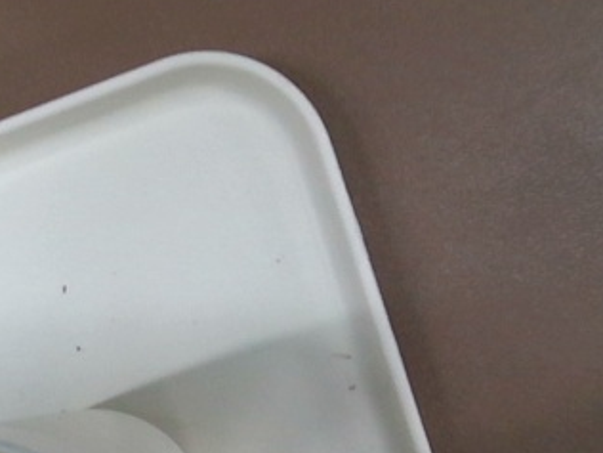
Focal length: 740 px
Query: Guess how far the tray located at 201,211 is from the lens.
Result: 195 mm
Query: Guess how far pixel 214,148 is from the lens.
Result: 195 mm
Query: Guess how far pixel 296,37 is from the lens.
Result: 200 mm
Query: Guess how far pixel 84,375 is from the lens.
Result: 193 mm
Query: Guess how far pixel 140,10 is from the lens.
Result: 203 mm
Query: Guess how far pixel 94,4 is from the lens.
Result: 203 mm
